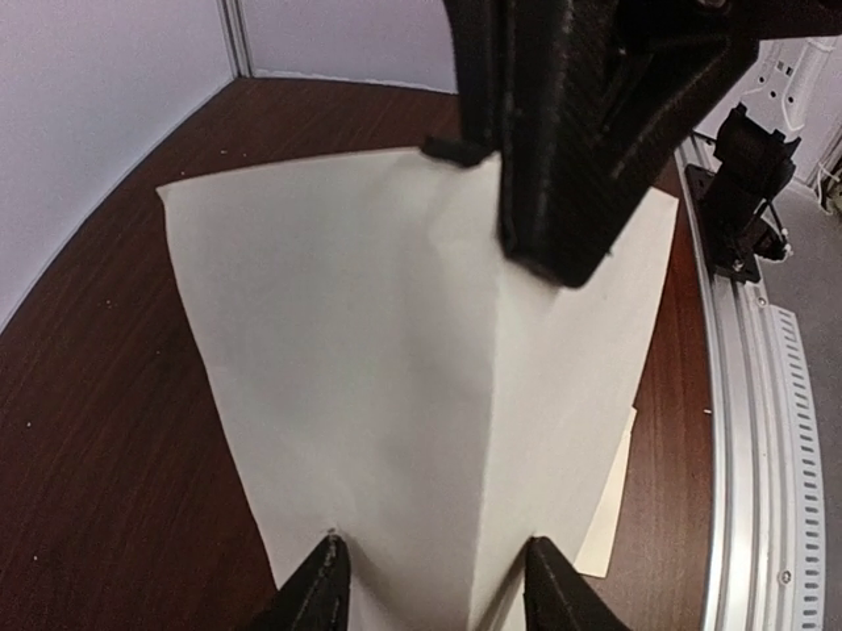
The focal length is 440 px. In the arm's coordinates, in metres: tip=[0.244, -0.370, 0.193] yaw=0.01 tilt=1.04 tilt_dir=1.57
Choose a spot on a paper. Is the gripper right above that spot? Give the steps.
Paper: pixel (425, 401)
Going straight down, the gripper lands at: (437, 558)
Error right in the image ≈ -0.003 m
Error up in the image ≈ 0.018 m
Image right, in the arm's axes = (cos(yaw), sin(yaw)) = (cos(0.01), sin(0.01)) = (1.000, 0.010)
Image up, in the arm's axes = (-sin(yaw), cos(yaw)) = (-0.010, 1.000)
Move = error right × image right + error up × image up = -0.003 × (1.000, 0.010) + 0.018 × (-0.010, 1.000) = (-0.003, 0.018) m
New position = tip + move = (0.244, -0.370) + (-0.003, 0.018) = (0.241, -0.352) m
Length of the move = √((-0.003)² + 0.018²) = 0.018 m
Lined up (within 0.02 m)? 0.018 < 0.02, so yes
